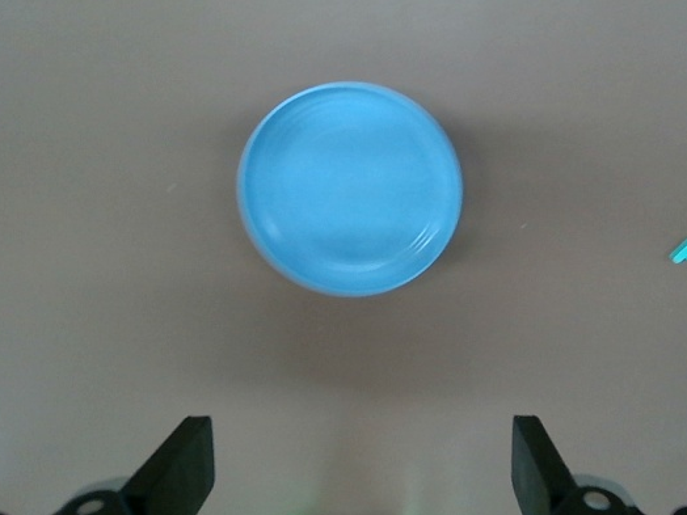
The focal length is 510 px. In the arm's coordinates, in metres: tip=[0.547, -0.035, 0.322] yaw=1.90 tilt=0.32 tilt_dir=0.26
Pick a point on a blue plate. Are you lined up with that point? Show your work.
Blue plate: at (350, 189)
Going straight down, the gripper lands at: (390, 163)
Gap right in the image ≈ -0.037 m
Gap up in the image ≈ -0.023 m
Image right, in the arm's axes = (cos(yaw), sin(yaw)) = (cos(1.90), sin(1.90)) = (-0.323, 0.946)
Image up, in the arm's axes = (-sin(yaw), cos(yaw)) = (-0.946, -0.323)
Move = gap right × image right + gap up × image up = -0.037 × (-0.323, 0.946) + (-0.023) × (-0.946, -0.323) = (0.034, -0.028) m
Target = tip + move = (0.547, -0.035) + (0.034, -0.028) = (0.581, -0.063) m
Distance to move = √(0.034² + (-0.028)²) = 0.044 m
Lined up (within 0.02 m)? 0.044 ≥ 0.02, so no
